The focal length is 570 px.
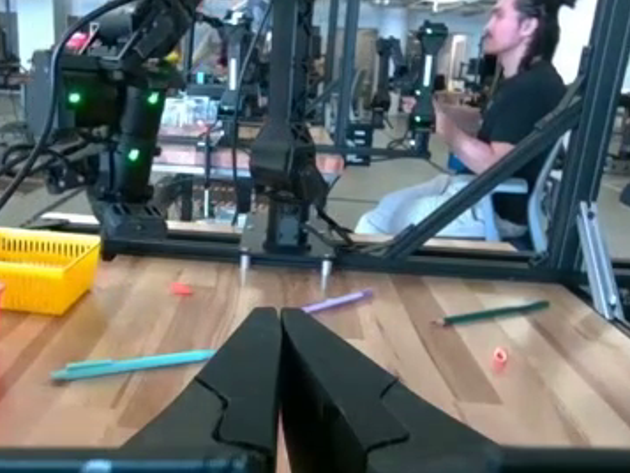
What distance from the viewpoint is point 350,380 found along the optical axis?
0.076 m

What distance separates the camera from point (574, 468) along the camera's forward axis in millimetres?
38

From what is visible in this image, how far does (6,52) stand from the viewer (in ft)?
13.950

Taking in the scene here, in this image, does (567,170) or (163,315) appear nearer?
(163,315)

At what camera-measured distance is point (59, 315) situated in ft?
1.813

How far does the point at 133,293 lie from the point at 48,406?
8.78 inches

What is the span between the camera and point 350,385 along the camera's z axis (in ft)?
0.245

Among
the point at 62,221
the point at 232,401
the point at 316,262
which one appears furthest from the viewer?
the point at 62,221

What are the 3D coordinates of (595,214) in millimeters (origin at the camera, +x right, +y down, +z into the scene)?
(337, -27, 748)

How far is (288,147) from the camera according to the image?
0.698 metres

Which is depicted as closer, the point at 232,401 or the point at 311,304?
the point at 232,401

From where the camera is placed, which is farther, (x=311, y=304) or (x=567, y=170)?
(x=567, y=170)

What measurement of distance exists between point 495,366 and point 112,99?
17.80 inches

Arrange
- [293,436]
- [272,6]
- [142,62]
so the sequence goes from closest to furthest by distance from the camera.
[293,436], [142,62], [272,6]

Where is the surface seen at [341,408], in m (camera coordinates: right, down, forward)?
(0.003, 0.020, 0.069)

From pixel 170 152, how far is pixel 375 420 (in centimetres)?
177.5

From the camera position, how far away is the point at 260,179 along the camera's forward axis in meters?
0.732

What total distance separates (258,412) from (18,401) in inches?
16.59

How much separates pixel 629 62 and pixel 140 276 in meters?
0.623

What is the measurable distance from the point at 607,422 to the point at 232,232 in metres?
0.515

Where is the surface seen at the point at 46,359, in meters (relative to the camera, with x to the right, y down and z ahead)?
(-0.233, 0.107, 0.469)

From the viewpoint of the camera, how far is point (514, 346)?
1.941 ft

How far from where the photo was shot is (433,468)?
1.92 inches
